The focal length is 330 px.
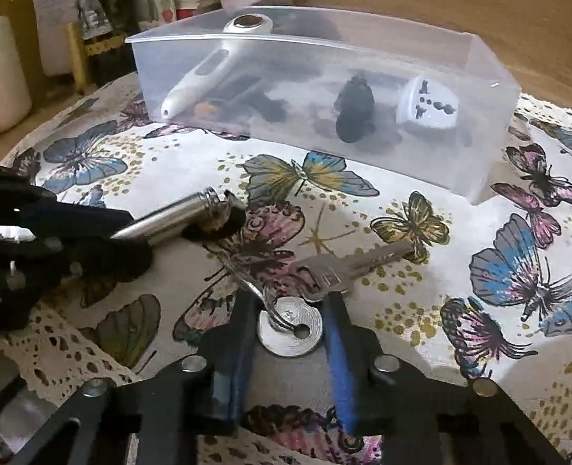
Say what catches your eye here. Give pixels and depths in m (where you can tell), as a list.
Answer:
- white plug adapter (426, 108): 0.149 m
- clear plastic box (479, 169)

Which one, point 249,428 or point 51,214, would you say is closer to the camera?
point 249,428

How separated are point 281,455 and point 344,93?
169mm

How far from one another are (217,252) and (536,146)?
0.903 ft

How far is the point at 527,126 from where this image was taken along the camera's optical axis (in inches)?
9.59

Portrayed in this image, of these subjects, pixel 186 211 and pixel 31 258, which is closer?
pixel 31 258

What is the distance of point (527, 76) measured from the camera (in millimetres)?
300

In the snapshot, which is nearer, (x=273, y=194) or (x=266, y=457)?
(x=266, y=457)

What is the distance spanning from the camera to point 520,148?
0.699 ft

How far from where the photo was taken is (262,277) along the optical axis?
5.41 inches

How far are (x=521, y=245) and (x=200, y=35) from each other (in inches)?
8.83

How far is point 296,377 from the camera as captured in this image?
0.10m

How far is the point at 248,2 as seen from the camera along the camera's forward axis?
0.31 metres

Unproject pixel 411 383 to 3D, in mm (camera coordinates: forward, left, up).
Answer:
(69, -31, -37)

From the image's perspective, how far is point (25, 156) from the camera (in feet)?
0.66

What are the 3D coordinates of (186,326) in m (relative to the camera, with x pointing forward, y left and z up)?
(0.121, 0.039, -0.037)

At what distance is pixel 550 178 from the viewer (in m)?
0.19

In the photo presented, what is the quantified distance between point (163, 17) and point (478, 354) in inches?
17.57
